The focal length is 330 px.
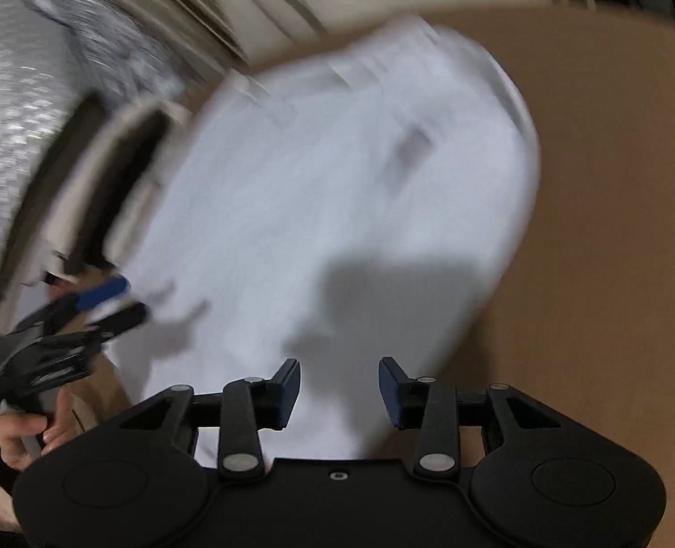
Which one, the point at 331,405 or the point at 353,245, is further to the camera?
the point at 353,245

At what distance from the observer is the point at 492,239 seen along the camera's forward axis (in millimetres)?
209

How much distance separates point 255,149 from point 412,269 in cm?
29.5

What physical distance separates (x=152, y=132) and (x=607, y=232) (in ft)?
2.113

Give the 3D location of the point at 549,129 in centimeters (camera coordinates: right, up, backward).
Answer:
(17.7, 12.5, -22.2)

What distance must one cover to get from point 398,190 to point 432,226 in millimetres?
48

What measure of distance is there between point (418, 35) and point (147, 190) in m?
0.507

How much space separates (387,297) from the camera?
0.233 metres

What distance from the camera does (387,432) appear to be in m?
0.193

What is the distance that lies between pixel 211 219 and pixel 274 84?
0.831 ft

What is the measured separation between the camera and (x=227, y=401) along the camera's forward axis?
81 millimetres

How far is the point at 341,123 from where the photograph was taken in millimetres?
343

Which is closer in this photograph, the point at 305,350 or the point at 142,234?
the point at 305,350

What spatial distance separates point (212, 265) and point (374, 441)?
0.865 ft

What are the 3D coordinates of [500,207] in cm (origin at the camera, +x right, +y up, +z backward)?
(11.4, 4.8, -21.4)

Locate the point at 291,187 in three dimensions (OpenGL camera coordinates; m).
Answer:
(-0.048, 0.091, -0.341)

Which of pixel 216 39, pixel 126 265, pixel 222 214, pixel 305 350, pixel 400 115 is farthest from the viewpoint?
pixel 216 39

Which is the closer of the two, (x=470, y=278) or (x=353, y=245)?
(x=470, y=278)

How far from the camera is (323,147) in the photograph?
340 mm

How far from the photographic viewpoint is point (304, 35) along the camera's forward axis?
0.691m

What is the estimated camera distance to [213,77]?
3.457ft

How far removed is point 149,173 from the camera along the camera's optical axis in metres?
0.519

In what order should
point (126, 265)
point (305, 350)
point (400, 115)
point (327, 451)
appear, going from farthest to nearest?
point (126, 265), point (400, 115), point (305, 350), point (327, 451)
